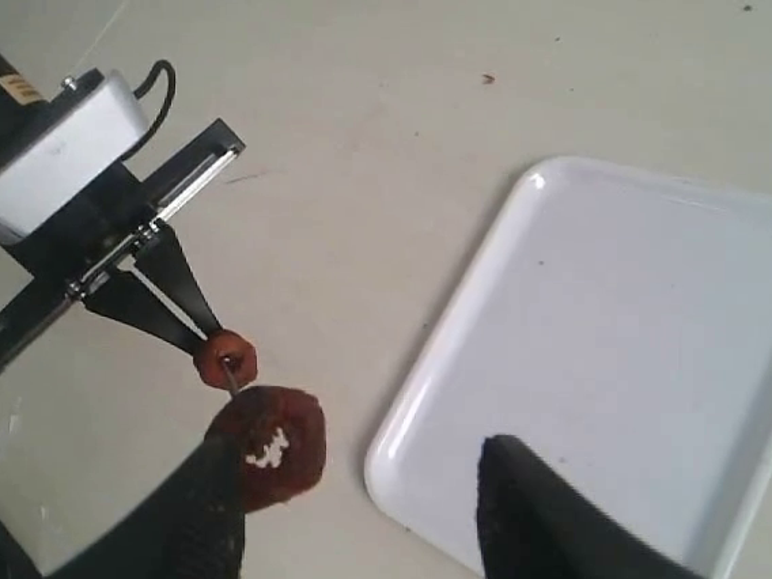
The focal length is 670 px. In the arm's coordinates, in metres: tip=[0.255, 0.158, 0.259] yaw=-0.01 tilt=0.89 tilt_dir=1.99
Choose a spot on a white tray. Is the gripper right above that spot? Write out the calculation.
White tray: pixel (610, 332)
Where the gripper would land: (591, 572)
Offset right in the image ~ 0.028 m
Offset up in the image ~ 0.131 m
Image right, in the arm's axes = (cos(yaw), sin(yaw)) = (cos(-0.01), sin(-0.01)) = (1.000, -0.010)
Image up, in the arm's axes = (-sin(yaw), cos(yaw)) = (0.010, 1.000)
Move = offset right * image right + offset up * image up = 0.028 * (1.000, -0.010) + 0.131 * (0.010, 1.000) = (0.029, 0.131) m
Target = tip + move = (0.255, 0.158) + (0.029, 0.131) = (0.284, 0.289) m
Distance to move = sqrt(0.029**2 + 0.131**2) = 0.134 m
Lined up (within 0.02 m)? 0.134 >= 0.02, so no
